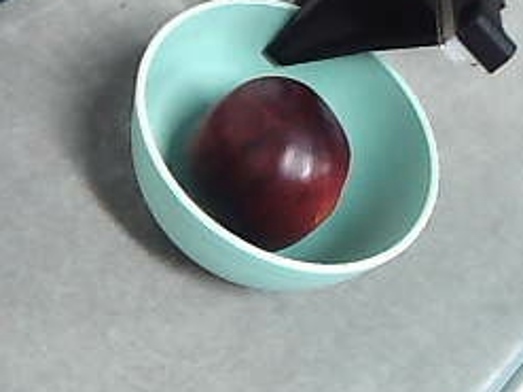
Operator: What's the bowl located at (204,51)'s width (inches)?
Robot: Roughly 4.6 inches.
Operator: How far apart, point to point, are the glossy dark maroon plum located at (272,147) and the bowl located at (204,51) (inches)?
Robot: Roughly 2.6 inches.
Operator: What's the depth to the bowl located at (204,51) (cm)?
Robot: Roughly 39.0 centimetres.
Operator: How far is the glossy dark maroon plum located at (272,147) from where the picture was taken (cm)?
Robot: Roughly 34.5 centimetres.
